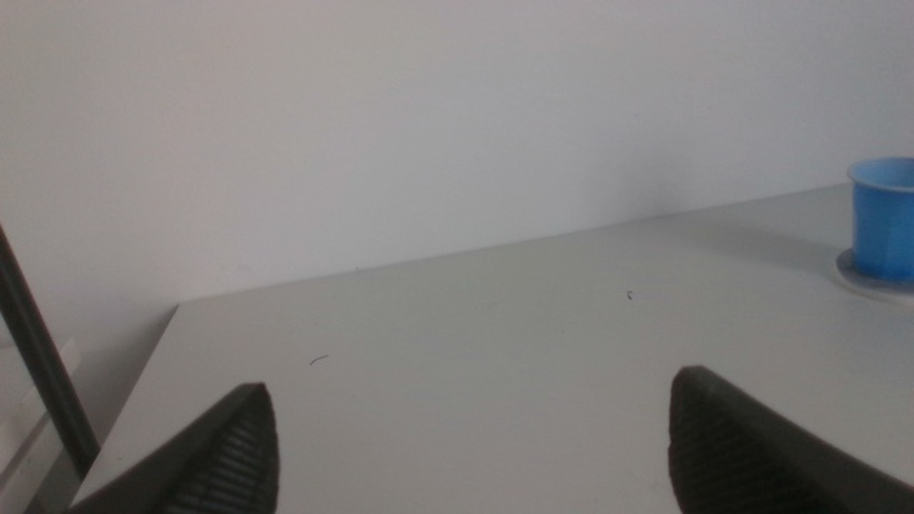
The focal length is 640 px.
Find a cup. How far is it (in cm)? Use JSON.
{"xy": [880, 176], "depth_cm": 50.3}
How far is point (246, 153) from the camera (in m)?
0.588
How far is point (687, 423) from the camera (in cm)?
10.9
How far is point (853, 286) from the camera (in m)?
0.502
